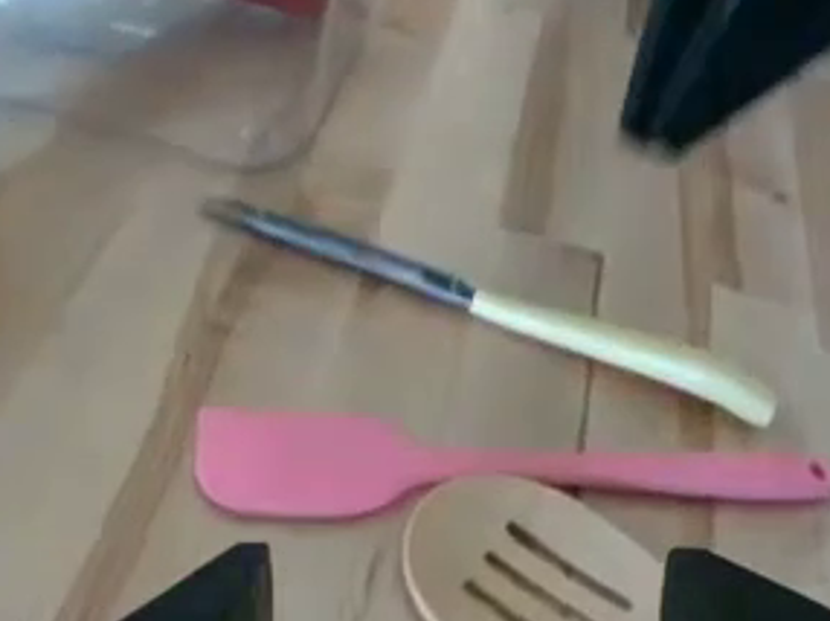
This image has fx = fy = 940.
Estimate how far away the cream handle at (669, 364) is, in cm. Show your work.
Real span ≈ 10.9 cm
Edge pixels: (478, 291), (776, 406)
Span in the image = √((776 - 478)² + (406 - 291)²) = 319 px
Depth = focal length × real span / span in the image = 940 × 10.9 / 319 = 32.1 cm
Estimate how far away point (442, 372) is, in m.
0.317
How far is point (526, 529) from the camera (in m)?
0.276
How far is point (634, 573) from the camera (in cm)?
27.2
